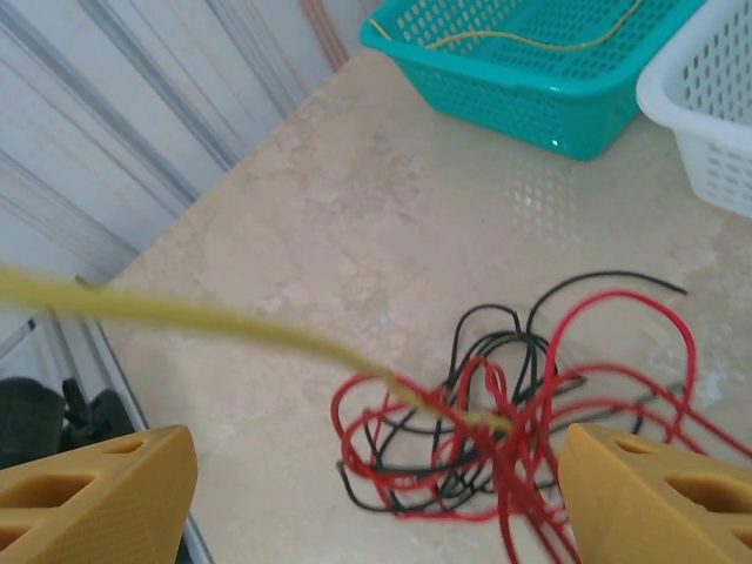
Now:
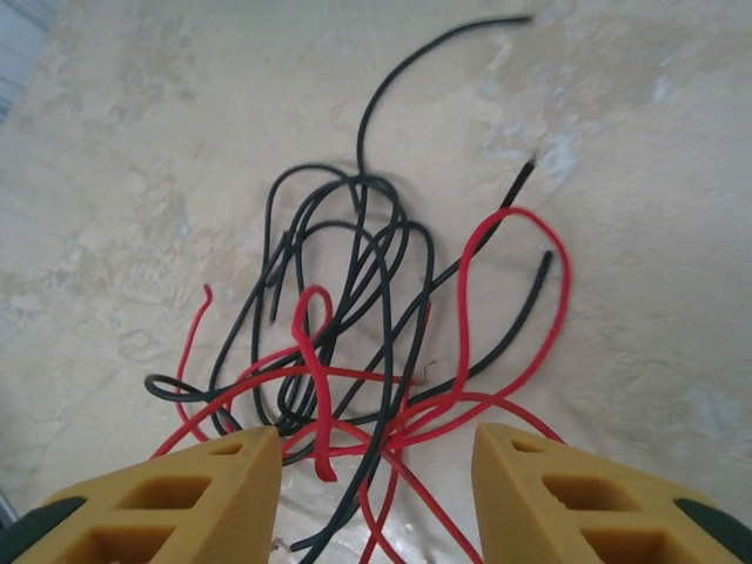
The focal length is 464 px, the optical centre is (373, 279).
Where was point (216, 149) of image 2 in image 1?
[424, 269]
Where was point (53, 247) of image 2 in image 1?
[257, 286]
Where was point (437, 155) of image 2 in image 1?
[611, 348]
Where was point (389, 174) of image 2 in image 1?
[569, 346]
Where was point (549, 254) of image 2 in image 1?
hidden
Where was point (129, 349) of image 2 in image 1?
[313, 394]
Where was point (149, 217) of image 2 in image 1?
[353, 298]
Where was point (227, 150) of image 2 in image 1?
[434, 274]
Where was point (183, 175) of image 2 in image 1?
[391, 277]
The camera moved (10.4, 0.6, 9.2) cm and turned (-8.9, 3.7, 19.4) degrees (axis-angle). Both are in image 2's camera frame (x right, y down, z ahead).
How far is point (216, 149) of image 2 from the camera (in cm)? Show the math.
Same point in image 1: (424, 269)
Lens distortion: small
Without the rotation = (424, 269) rotated by (8.9, -3.7, -19.4) degrees = (376, 186)
Parallax in x = 376 − 216 = 160 px
Pixels from centre = 376 − 373 = 3 px
Depth = (focal length × move right − pixels from centre × move ahead) ÷ parallax = (464 × 10.4 − 3 × 9.2) ÷ 160 = (4825.6 − 27.6) ÷ 160 = 4798 ÷ 160 = 30.0 cm
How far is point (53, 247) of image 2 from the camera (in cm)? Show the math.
Same point in image 1: (257, 286)
Lens distortion: small
Without the rotation = (257, 286) rotated by (8.9, -3.7, -19.4) degrees = (222, 259)
Parallax in x = 222 − 53 = 169 px
Pixels from centre = 222 − 373 = -151 px
Depth = (focal length × move right − pixels from centre × move ahead) ÷ parallax = (464 × 10.4 − (-151) × 9.2) ÷ 169 = (4825.6 − (-1389.2)) ÷ 169 = 6214.8 ÷ 169 = 36.8 cm
